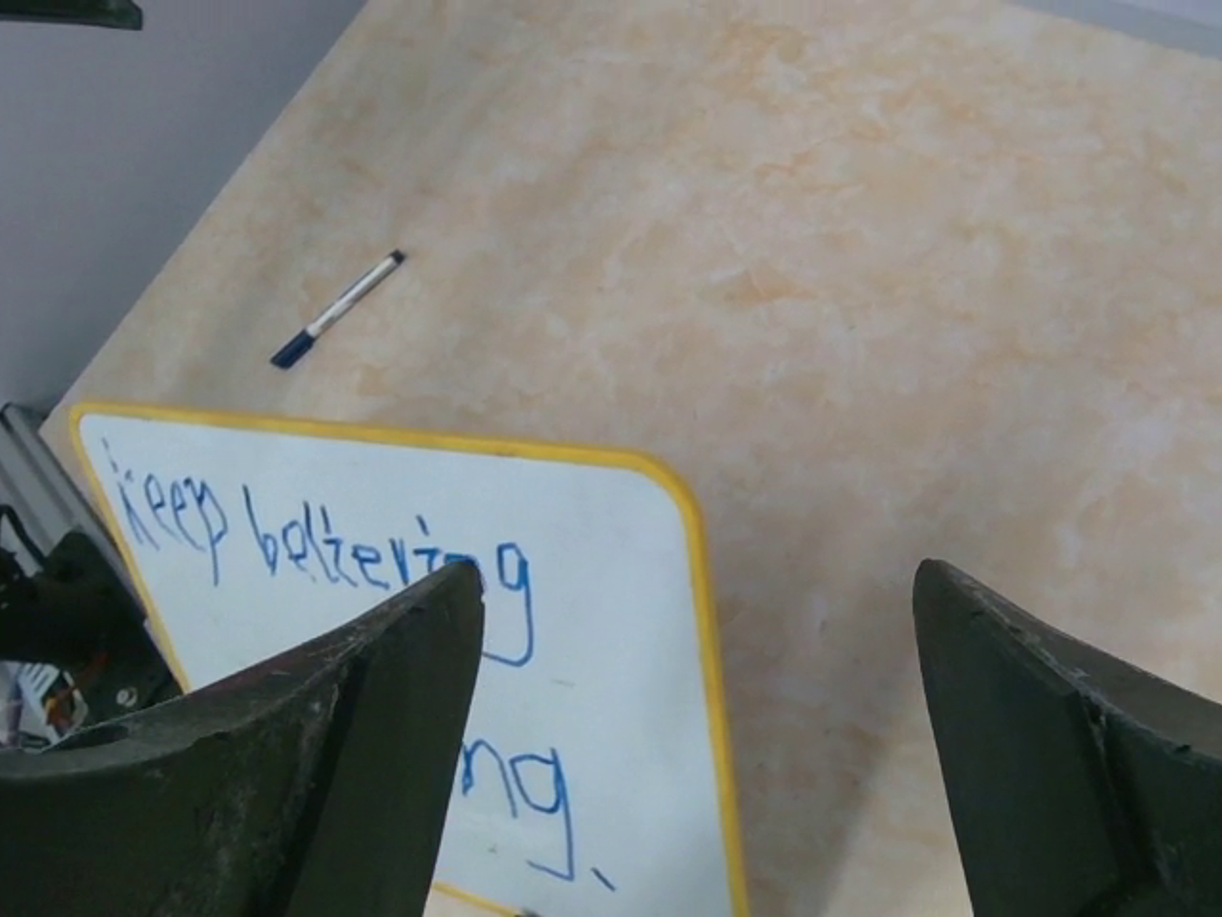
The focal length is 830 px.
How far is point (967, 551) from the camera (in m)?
0.44
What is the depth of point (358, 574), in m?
0.36
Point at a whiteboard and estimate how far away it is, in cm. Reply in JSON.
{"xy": [279, 516], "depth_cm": 37.1}
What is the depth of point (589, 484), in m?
0.29
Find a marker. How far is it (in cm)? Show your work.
Pixel: (285, 358)
Endpoints: (276, 366), (399, 251)
Size in the image = √((399 − 276)² + (366 − 251)²) = 168 px
Physical size ≈ 13.9 cm
Distance from the camera = focal length × physical size / size in the image = 830 × 13.9 / 168 = 68.7 cm
